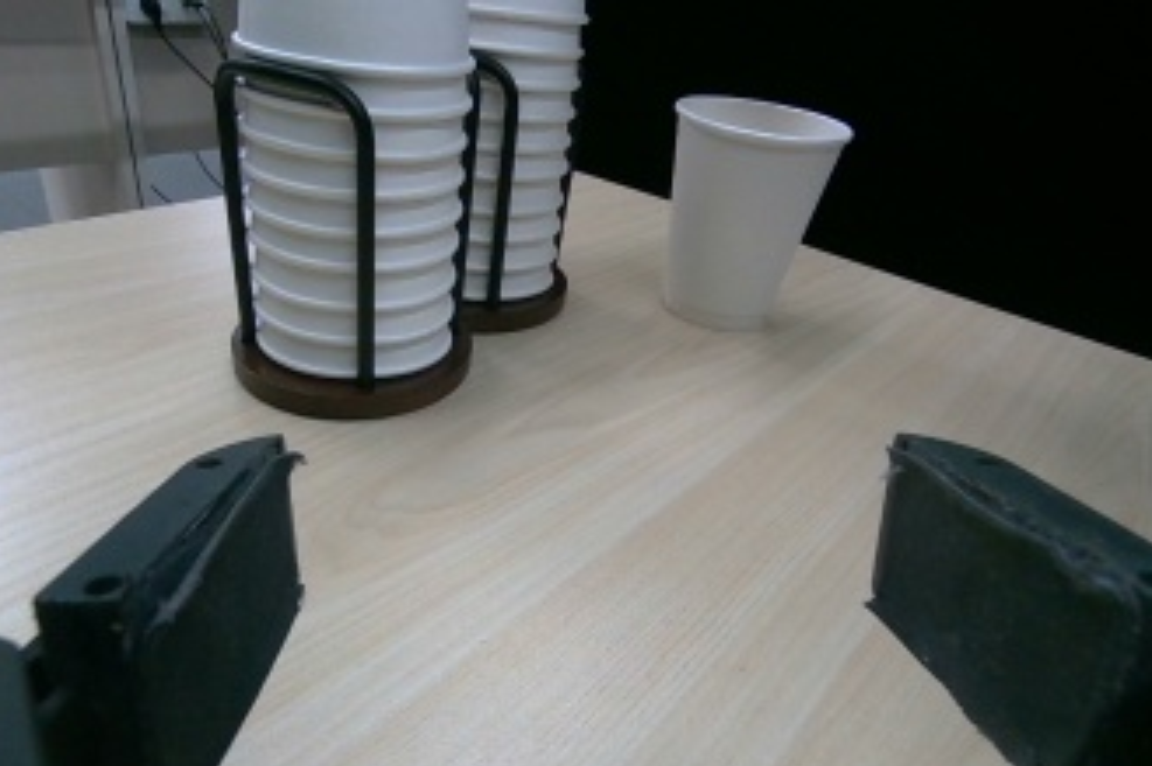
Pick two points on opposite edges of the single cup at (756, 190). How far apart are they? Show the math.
Actual span ≈ 12.6 cm
Edge pixels: (741, 331), (766, 102)
Span in pixels = √((766 − 741)² + (331 − 102)²) = 230 px
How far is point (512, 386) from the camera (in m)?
0.340
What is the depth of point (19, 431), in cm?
27.7
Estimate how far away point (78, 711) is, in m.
0.065
